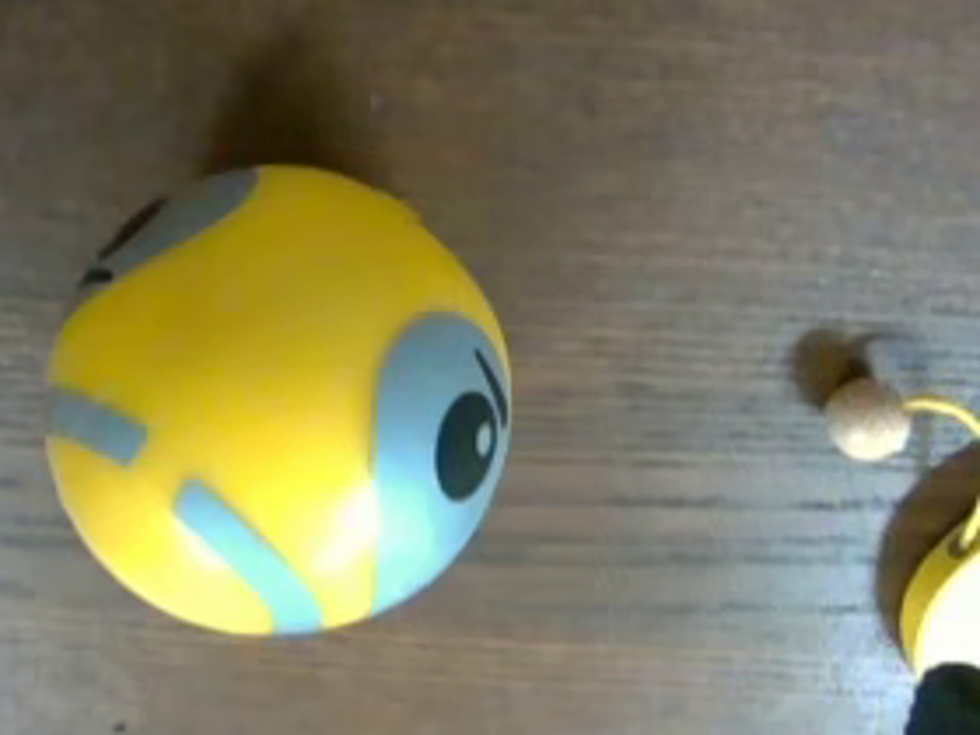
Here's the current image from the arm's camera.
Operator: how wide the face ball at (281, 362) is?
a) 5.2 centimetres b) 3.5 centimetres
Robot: a) 5.2 centimetres
